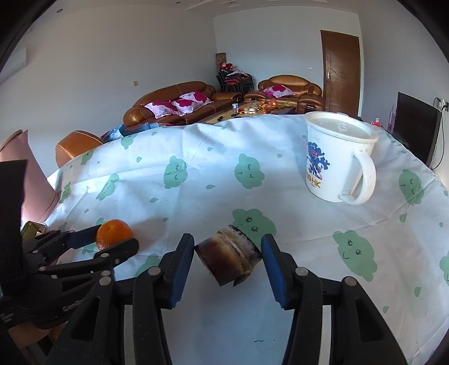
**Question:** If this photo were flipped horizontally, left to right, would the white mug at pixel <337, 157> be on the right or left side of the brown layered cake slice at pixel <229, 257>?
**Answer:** left

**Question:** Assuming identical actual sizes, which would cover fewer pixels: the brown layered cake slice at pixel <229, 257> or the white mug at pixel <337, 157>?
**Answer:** the white mug

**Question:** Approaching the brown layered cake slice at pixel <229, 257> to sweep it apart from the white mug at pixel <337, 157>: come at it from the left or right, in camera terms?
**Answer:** right

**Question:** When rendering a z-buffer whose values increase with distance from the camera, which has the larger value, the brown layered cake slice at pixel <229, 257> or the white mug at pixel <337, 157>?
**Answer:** the white mug

